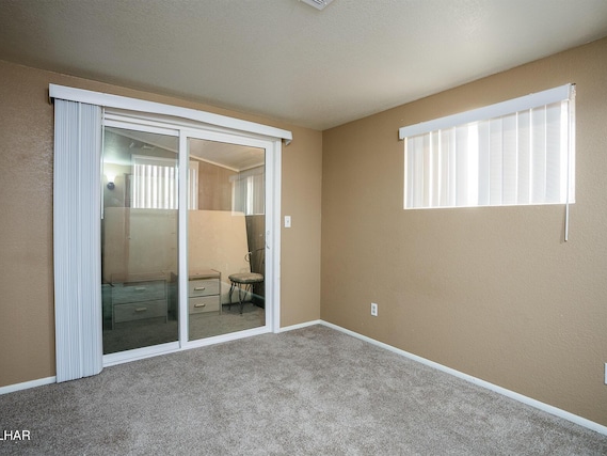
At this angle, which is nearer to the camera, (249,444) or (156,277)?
(249,444)

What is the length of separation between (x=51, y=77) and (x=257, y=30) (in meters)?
1.71

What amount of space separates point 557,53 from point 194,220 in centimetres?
311

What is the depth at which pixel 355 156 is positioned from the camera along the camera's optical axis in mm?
3571

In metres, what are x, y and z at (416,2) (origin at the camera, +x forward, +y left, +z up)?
(1.68, -0.59, 1.17)

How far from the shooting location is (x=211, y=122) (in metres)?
3.01

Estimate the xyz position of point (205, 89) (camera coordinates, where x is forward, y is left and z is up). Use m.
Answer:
(2.74, 0.85, 1.20)

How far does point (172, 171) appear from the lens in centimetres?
300

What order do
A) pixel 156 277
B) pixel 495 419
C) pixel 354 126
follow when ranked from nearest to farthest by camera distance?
1. pixel 495 419
2. pixel 156 277
3. pixel 354 126

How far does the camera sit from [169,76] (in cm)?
250

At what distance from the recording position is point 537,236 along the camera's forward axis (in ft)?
7.40

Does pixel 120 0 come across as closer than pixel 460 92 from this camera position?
Yes

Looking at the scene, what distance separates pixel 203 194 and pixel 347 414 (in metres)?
2.29

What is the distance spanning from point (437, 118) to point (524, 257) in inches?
52.6

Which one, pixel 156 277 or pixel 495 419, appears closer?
pixel 495 419

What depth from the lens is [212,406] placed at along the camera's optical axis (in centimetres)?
214

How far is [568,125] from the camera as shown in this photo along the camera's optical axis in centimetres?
215

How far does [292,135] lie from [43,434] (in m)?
3.29

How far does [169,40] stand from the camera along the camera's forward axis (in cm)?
200

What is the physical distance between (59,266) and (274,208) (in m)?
2.04

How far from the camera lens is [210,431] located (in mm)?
1880

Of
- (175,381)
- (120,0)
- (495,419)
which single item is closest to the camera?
(120,0)

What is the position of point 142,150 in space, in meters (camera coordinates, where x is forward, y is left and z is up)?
(2.86, 1.46, 0.71)
